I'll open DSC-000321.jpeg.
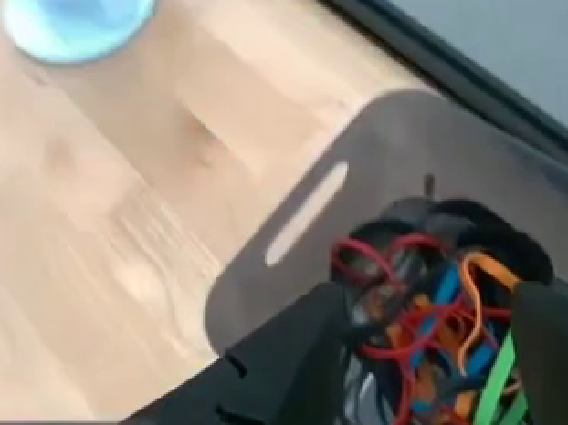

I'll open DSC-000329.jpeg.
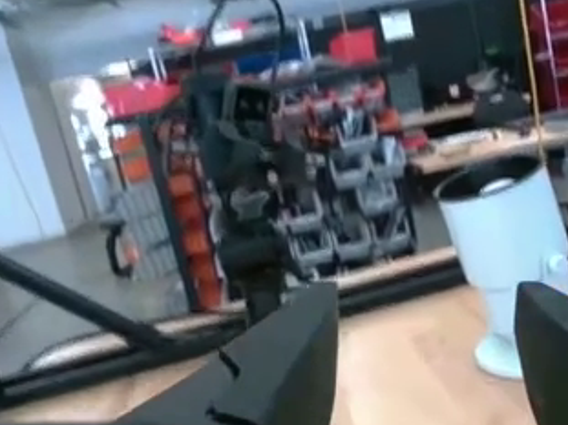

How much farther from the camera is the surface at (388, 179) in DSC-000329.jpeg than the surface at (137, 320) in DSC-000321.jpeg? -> 204.1 cm
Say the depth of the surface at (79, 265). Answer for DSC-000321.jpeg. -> 34.0 cm
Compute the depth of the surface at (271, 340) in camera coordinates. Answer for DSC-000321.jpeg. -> 8.1 cm
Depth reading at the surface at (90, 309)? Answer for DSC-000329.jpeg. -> 76.9 cm
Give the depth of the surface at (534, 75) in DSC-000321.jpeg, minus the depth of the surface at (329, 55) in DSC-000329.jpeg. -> -115.0 cm
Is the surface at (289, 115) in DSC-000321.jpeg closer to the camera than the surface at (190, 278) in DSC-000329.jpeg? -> Yes
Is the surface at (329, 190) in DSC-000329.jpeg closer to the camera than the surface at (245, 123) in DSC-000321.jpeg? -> No
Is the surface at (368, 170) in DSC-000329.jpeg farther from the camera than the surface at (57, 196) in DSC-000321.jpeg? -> Yes
